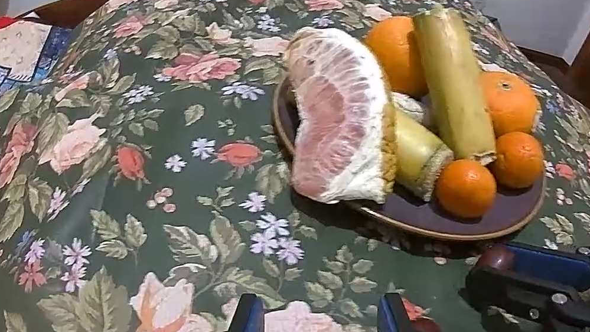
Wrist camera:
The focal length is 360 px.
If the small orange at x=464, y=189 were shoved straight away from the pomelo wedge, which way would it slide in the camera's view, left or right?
right

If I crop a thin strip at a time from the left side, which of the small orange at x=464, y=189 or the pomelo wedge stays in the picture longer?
the small orange

